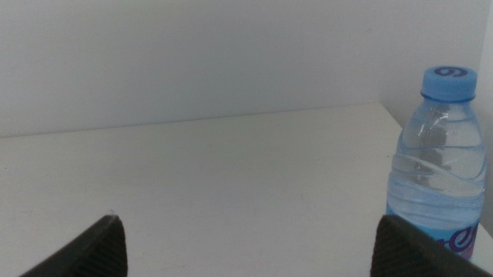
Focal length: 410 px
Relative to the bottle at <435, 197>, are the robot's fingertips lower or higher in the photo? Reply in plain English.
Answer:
In the photo, the robot's fingertips appear lower than the bottle at <435, 197>.
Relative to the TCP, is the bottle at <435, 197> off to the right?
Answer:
Yes.
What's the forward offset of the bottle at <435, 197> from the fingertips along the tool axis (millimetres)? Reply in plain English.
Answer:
Along where the gripper points, the separation between its tips and the bottle at <435, 197> is 141 mm.
